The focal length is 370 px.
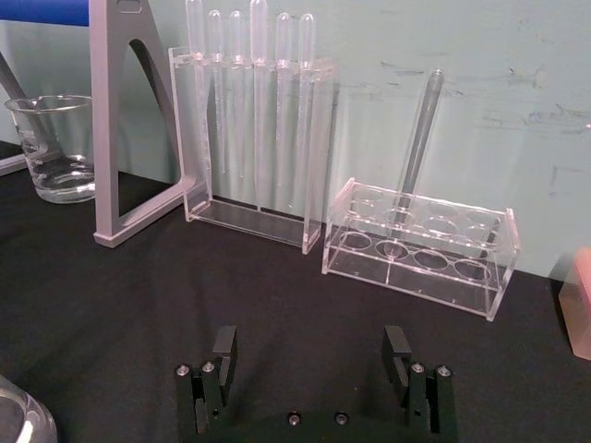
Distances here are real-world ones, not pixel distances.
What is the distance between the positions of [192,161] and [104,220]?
4.35 inches

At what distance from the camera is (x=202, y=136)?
16.08 inches

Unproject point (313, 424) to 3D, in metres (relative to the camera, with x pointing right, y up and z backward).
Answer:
(0.006, -0.057, -0.101)

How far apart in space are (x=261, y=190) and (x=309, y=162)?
4.34 inches

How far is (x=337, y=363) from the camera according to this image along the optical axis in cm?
26.3

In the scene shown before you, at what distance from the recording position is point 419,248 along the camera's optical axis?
37.8 cm

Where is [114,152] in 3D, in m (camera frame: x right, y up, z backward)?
(-0.174, 0.068, -0.353)

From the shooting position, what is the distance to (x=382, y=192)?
0.39 m

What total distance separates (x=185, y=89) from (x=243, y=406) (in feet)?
0.99

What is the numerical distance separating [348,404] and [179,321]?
5.67 inches

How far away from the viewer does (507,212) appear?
33.5cm

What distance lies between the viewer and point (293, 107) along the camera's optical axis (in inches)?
15.31

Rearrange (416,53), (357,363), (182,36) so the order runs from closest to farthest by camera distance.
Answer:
(357,363) → (416,53) → (182,36)

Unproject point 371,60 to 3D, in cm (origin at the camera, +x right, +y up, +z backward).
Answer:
(7.4, 15.2, -34.1)

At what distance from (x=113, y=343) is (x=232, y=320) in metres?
0.09

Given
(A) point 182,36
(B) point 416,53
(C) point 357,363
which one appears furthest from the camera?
(A) point 182,36

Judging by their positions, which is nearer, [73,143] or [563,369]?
[563,369]

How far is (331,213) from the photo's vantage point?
1.168 ft

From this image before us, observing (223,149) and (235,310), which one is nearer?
(235,310)

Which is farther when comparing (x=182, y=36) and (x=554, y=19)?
(x=182, y=36)

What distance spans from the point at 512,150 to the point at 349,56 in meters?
0.17

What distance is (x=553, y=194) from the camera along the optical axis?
329 mm

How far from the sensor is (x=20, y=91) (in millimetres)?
520
